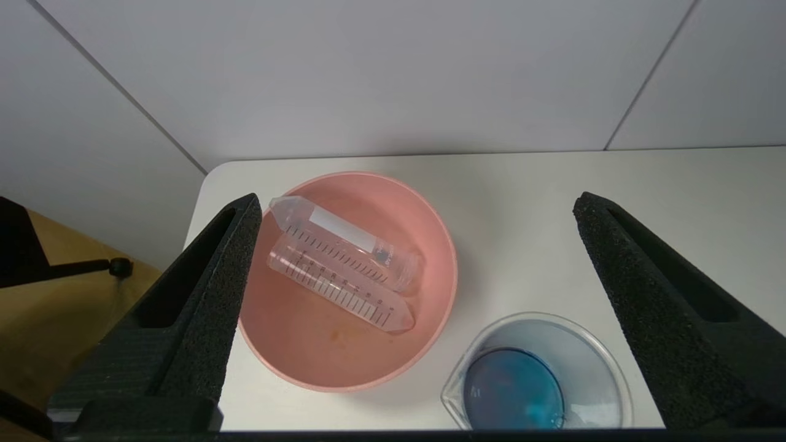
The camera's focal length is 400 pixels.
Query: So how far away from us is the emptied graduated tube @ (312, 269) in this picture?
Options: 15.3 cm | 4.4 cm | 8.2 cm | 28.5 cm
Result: 28.5 cm
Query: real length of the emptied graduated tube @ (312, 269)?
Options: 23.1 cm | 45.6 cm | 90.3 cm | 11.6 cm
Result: 11.6 cm
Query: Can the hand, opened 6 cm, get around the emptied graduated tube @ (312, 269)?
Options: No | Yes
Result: Yes
